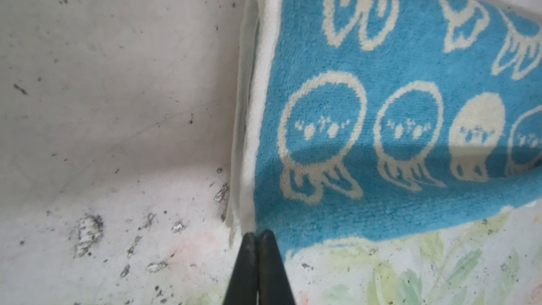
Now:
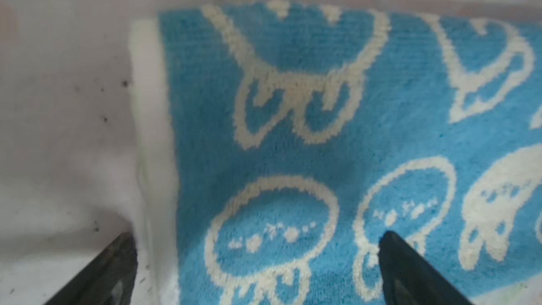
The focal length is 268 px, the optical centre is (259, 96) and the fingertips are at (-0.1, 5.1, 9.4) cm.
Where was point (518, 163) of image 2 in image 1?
[484, 108]
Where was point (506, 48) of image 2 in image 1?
[469, 1]
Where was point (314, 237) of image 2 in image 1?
[347, 134]
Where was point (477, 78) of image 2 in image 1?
[459, 16]
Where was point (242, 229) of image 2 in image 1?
[306, 114]
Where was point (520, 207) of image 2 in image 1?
[489, 155]
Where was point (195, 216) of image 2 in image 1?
[281, 87]
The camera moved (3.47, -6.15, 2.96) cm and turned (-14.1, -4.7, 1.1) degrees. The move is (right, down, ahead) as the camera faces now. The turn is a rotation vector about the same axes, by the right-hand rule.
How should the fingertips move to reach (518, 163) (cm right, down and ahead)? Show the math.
Same point in image 1: (484, 108)
Lens distortion: small
With the camera's turn undone = (484, 108) rotated by (14.1, 4.7, -1.1) degrees = (530, 35)
Shift in y = 35 - 163 = -128 px
Pixels from centre = 35 - 96 = -61 px
Depth = (focal length · move down - pixels from centre · move ahead) / shift = (268 · (-6.15) - (-61) · 2.96) / (-128) = (-1648.2 - (-180.56)) / (-128) = -1467.64 / (-128) = 11.5 cm
Right of the camera ≈ 11.2 cm
Down from the camera ≈ 2.7 cm
From the fingertips = (right, down, depth) - fingertips = (11.2, 2.7, 11.5) - (-0.1, 5.1, 9.4) = (11.3, -2.4, 2.1) cm
Between the fingers? no
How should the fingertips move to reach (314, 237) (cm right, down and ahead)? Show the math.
Same point in image 1: (347, 134)
Lens distortion: small
With the camera's turn undone = (347, 134) rotated by (14.1, 4.7, -1.1) degrees = (372, 66)
Shift in y = 66 - 237 = -171 px
Pixels from centre = 66 - 96 = -30 px
Depth = (focal length · move down - pixels from centre · move ahead) / shift = (268 · (-6.15) - (-30) · 2.96) / (-171) = (-1648.2 - (-88.8)) / (-171) = -1559.4 / (-171) = 9.1 cm
Right of the camera ≈ 1.9 cm
Down from the camera ≈ 4.5 cm
From the fingertips = (right, down, depth) - fingertips = (1.9, 4.5, 9.1) - (-0.1, 5.1, 9.4) = (2.0, -0.6, -0.3) cm
Between the fingers? yes
